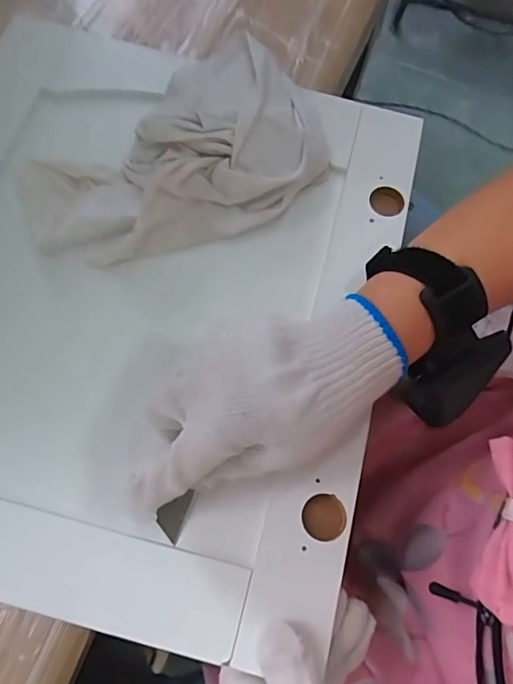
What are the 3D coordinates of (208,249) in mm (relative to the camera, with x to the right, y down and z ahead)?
(-33, -64, 338)

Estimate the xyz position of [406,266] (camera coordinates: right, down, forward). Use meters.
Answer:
(0.084, -0.042, 0.273)

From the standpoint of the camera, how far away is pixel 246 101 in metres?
0.323

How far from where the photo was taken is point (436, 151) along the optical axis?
135.9cm

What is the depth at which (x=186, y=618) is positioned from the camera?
258mm

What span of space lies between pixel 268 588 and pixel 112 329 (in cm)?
18.2

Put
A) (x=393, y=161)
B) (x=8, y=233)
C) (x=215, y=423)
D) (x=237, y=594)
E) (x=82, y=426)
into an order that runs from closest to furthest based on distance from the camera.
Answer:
(x=215, y=423)
(x=237, y=594)
(x=82, y=426)
(x=8, y=233)
(x=393, y=161)

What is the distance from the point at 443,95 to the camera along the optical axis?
140.2 centimetres

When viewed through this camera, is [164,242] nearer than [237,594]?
No

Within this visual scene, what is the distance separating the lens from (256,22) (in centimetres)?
41.8

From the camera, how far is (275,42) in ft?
1.350

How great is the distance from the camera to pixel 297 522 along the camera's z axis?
0.280m

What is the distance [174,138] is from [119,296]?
107mm

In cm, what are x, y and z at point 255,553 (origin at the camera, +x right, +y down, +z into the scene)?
(-0.1, 11.8, 27.3)

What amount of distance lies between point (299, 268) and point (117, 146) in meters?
0.170

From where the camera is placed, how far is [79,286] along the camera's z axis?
323mm

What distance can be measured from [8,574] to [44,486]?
0.153ft

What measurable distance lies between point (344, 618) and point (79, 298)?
0.254 meters

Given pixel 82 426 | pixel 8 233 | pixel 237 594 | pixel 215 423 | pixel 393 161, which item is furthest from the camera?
pixel 393 161

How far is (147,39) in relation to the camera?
0.413 metres

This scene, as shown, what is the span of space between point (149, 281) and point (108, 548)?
16.5 cm

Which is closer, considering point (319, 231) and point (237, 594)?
point (237, 594)

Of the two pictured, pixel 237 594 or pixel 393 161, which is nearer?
pixel 237 594
